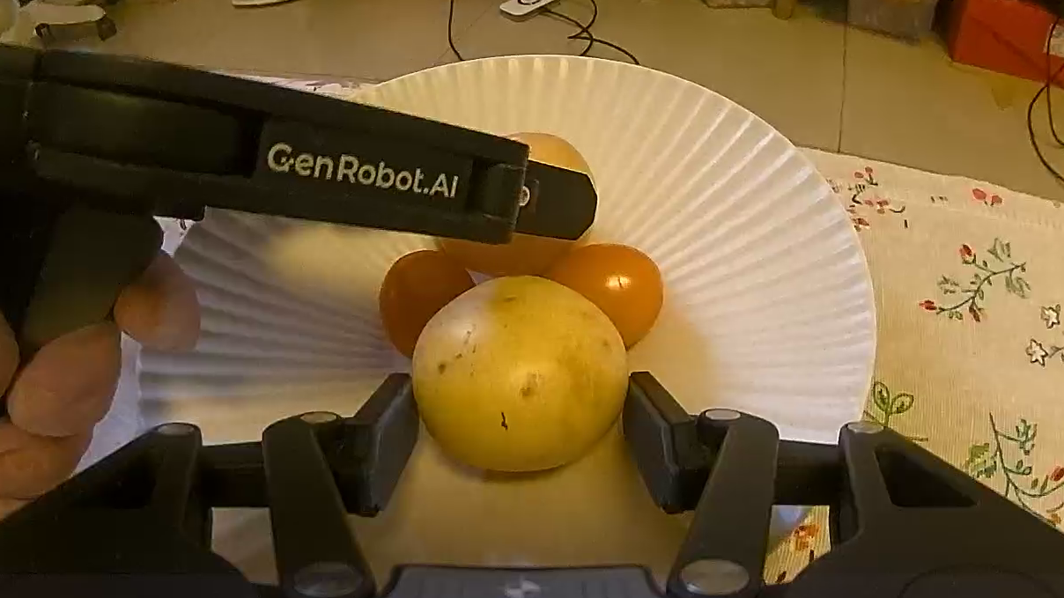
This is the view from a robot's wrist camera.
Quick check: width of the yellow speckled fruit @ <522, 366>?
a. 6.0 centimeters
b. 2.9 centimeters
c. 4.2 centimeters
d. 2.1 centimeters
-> c. 4.2 centimeters
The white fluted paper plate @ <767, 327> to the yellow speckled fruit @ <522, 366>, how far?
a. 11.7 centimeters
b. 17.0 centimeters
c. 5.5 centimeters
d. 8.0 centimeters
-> d. 8.0 centimeters
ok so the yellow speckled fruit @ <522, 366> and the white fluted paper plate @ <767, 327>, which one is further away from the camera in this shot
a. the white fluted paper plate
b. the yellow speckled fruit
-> a. the white fluted paper plate
